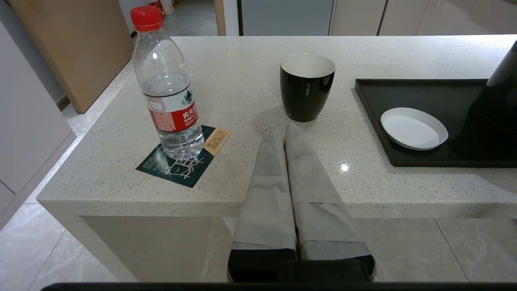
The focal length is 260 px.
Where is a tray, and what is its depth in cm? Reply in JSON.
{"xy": [442, 97], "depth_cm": 52.4}
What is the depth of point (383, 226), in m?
1.214
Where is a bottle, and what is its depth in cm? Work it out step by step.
Pixel: (162, 78)
Edges: (141, 90), (188, 76)
Size in pixels = sqrt((188 - 141)**2 + (90 - 76)**2) = 49 px
Actual size ~ 5.8 cm
Distance from the camera = focal length * actual size / size in pixels = 260 * 5.8 / 49 = 30.8 cm
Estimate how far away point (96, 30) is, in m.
1.904
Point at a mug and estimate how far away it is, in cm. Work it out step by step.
Pixel: (307, 70)
Edges: (307, 53), (307, 121)
Size in pixels = 121 - 53 = 68 px
Actual size ~ 12.0 cm
Distance from the camera = focal length * actual size / size in pixels = 260 * 12.0 / 68 = 45.9 cm
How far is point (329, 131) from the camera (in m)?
0.455
